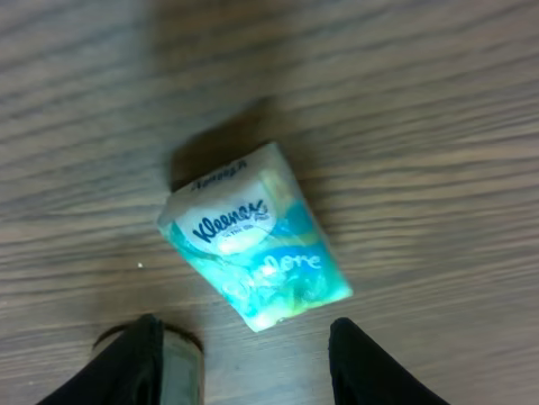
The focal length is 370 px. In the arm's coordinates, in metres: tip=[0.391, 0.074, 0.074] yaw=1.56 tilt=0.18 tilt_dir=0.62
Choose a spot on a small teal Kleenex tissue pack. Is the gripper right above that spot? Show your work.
Small teal Kleenex tissue pack: at (256, 239)
Where the gripper would land: (242, 228)
Gap right in the image ≈ 0.005 m
Gap up in the image ≈ -0.005 m
Image right, in the arm's axes = (cos(yaw), sin(yaw)) = (cos(1.56), sin(1.56)) = (0.011, 1.000)
Image up, in the arm's axes = (-sin(yaw), cos(yaw)) = (-1.000, 0.011)
Move = gap right × image right + gap up × image up = 0.005 × (0.011, 1.000) + (-0.005) × (-1.000, 0.011) = (0.005, 0.005) m
Target = tip + move = (0.391, 0.074) + (0.005, 0.005) = (0.396, 0.079) m
Length of the move = √(0.005² + 0.005²) = 0.007 m
Lined up (within 0.02 m)? 0.007 < 0.02, so yes
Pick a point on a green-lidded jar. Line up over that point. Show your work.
Green-lidded jar: at (185, 366)
Where the gripper would land: (242, 228)
Gap right in the image ≈ -0.032 m
Gap up in the image ≈ -0.097 m
Image right, in the arm's axes = (cos(yaw), sin(yaw)) = (cos(1.56), sin(1.56)) = (0.011, 1.000)
Image up, in the arm's axes = (-sin(yaw), cos(yaw)) = (-1.000, 0.011)
Move = gap right × image right + gap up × image up = -0.032 × (0.011, 1.000) + (-0.097) × (-1.000, 0.011) = (0.097, -0.033) m
Target = tip + move = (0.391, 0.074) + (0.097, -0.033) = (0.488, 0.041) m
Length of the move = √(0.097² + (-0.033)²) = 0.102 m
Lined up before moving (within 0.02 m)? 0.102 ≥ 0.02, so no
